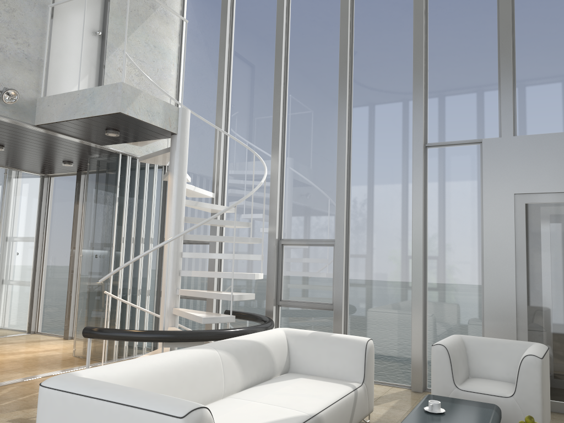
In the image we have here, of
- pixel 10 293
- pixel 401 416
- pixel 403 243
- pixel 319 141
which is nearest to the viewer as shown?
pixel 401 416

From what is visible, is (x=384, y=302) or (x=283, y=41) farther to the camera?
(x=283, y=41)

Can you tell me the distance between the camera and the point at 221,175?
6742 mm

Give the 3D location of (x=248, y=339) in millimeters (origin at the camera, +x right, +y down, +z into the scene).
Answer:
(-270, 1019, 3887)

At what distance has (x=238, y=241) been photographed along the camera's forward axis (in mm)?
5589

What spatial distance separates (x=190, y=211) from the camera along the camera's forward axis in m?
7.01

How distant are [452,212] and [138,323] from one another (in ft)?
14.1

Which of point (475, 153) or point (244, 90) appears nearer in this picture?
point (475, 153)

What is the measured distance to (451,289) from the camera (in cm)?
527

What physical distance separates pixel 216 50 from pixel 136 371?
5441 mm

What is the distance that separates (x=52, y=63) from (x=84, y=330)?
312 centimetres

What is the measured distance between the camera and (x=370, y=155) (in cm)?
586

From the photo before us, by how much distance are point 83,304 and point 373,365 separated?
409 centimetres

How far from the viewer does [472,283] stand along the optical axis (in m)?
5.17

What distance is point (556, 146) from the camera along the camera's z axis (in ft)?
15.9

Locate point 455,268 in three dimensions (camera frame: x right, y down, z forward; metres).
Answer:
(1.87, 0.61, 5.27)

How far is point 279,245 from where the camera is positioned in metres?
6.25

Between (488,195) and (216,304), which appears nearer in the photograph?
(488,195)

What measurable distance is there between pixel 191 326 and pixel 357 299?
2.46 metres

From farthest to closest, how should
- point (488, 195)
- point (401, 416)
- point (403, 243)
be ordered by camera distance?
point (403, 243)
point (488, 195)
point (401, 416)

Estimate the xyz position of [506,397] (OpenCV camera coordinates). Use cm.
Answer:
(171, 142, 371)

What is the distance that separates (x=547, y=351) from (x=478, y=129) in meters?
2.44

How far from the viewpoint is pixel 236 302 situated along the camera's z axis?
650 cm
